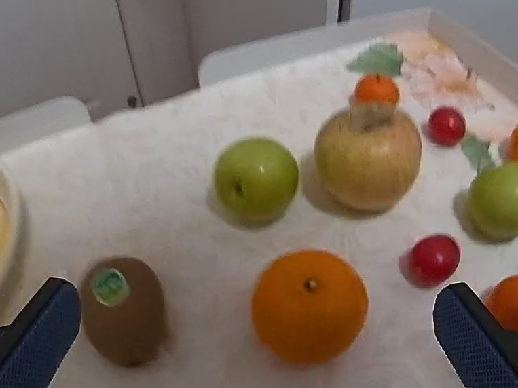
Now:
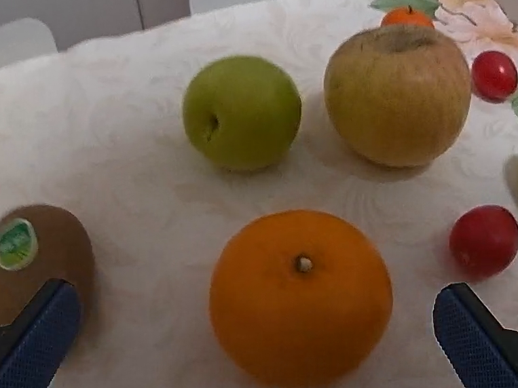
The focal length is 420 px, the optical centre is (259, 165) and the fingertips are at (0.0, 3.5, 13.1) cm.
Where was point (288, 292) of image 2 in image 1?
[302, 304]
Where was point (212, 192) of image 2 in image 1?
[239, 237]
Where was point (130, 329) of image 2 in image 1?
[194, 337]
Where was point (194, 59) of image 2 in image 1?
[209, 128]
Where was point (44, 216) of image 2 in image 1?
[126, 265]
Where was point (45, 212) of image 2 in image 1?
[126, 262]
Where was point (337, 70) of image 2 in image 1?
[323, 145]
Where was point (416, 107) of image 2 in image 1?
[379, 171]
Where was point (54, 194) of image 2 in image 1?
[117, 245]
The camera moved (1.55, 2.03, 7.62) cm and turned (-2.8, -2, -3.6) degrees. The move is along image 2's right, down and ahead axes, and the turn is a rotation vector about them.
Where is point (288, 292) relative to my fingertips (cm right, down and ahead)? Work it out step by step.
Match in image 1: (302, 304)
Lens distortion: too large to triangulate
Depth by eye ≈ 11.3 cm
Right of the camera ≈ 0.8 cm
Down from the camera ≈ 3.6 cm
From the fingertips = (right, down, depth) − fingertips = (0.8, 3.6, 11.3) − (0.0, 3.5, 13.1) = (0.8, 0.1, -1.8) cm
Would closing now pinch that exact spot? yes
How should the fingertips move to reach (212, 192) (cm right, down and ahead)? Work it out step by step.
Match in image 1: (239, 237)
Lens distortion: small
Corrected for the turn = (239, 237) rotated by (2.8, 2, 3.6) degrees = (250, 215)
Disparity in x = 250 − 212 = 38 px
Pixels from centre = 250 − 259 = -9 px
Depth = (focal length × move right − pixels from centre × move ahead) ÷ disparity = (420 × 1.55 − (-9) × 7.62) ÷ 38 = (651 − (-68.58)) ÷ 38 = 719.58 ÷ 38 = 18.9 cm
Right of the camera = (x − centre x) × depth ÷ focal length = (212 − 259) × 18.9 ÷ 420 = -2.1 cm
Down from the camera = (y − centre y) × depth ÷ focal length = (192 − 165) × 18.9 ÷ 420 = 1.2 cm
From the fingertips = (right, down, depth) − fingertips = (-2.1, 1.2, 18.9) − (0.0, 3.5, 13.1) = (-2.1, -2.3, 5.8) cm
Would closing now pinch that exact spot? no
